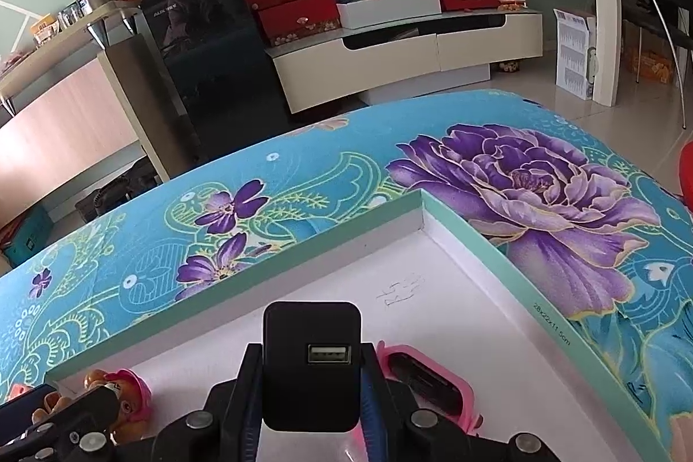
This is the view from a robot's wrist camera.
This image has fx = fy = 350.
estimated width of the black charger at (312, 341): 3.1 centimeters.
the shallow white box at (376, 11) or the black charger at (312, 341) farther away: The shallow white box.
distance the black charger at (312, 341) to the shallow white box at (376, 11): 136.0 centimeters.
